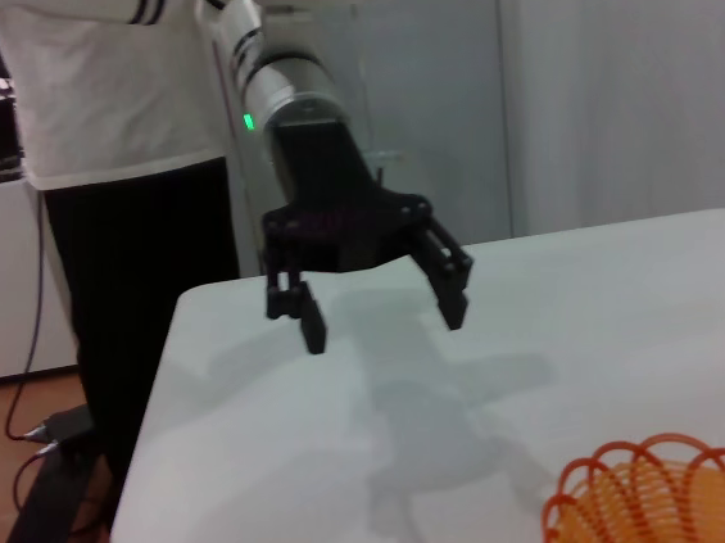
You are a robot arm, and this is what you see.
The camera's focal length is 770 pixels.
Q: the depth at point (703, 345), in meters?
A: 0.567
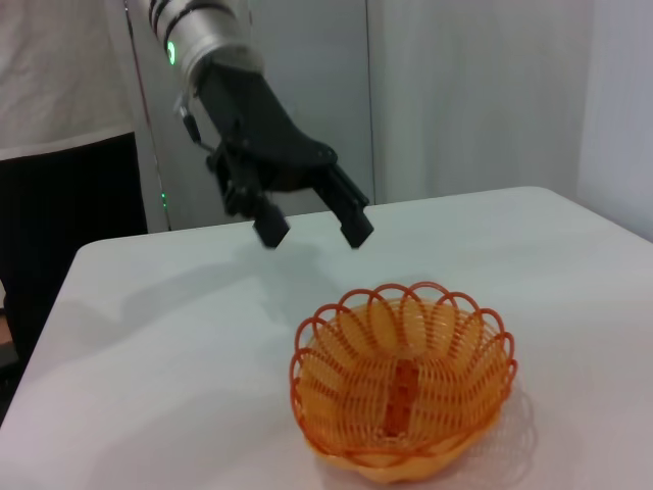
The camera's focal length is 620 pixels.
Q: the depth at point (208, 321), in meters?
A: 0.556
